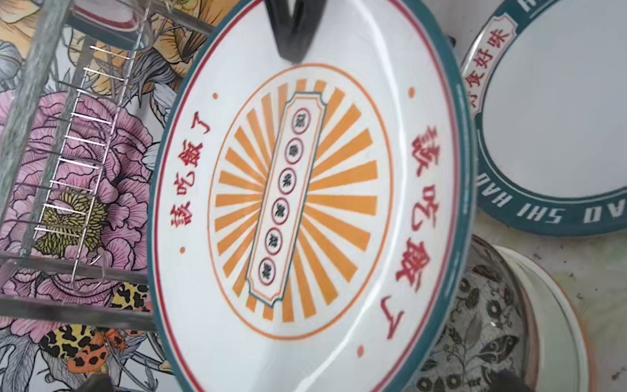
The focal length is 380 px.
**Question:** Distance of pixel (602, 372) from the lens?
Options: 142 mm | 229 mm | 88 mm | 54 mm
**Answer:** 229 mm

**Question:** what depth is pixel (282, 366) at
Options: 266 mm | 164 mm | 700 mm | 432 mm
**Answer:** 164 mm

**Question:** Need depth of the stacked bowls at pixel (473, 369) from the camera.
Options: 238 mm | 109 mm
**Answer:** 238 mm

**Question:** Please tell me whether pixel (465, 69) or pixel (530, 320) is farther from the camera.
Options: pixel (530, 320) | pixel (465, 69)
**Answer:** pixel (465, 69)

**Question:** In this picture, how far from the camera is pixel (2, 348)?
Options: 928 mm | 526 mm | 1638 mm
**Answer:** 526 mm

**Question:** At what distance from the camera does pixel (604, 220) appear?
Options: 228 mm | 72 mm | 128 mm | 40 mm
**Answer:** 228 mm

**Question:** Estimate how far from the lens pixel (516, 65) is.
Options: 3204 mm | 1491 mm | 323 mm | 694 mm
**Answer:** 323 mm

